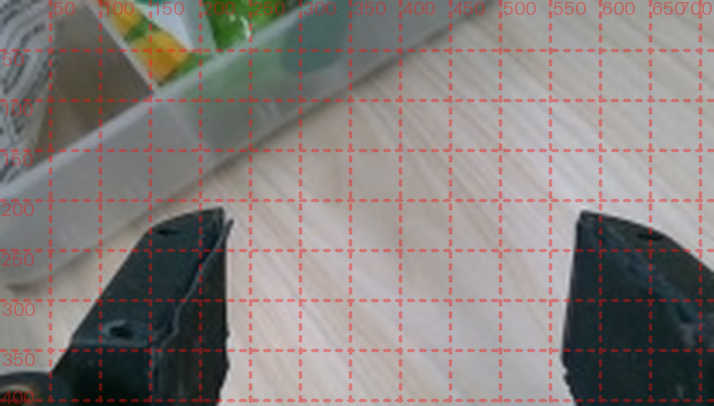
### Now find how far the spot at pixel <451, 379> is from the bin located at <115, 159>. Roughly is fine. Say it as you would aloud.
twelve centimetres

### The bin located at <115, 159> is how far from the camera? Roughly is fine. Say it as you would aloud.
twenty-two centimetres

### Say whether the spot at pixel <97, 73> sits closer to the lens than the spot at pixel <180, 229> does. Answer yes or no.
no

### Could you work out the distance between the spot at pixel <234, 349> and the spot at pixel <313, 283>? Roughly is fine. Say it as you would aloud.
three centimetres

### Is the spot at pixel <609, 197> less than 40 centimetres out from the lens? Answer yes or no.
yes

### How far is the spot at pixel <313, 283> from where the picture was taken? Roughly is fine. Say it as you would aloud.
twenty-three centimetres

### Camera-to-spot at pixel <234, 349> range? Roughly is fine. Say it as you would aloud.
twenty-two centimetres

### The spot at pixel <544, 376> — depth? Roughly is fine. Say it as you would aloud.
twenty centimetres

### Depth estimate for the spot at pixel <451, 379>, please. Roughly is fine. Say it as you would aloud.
twenty centimetres

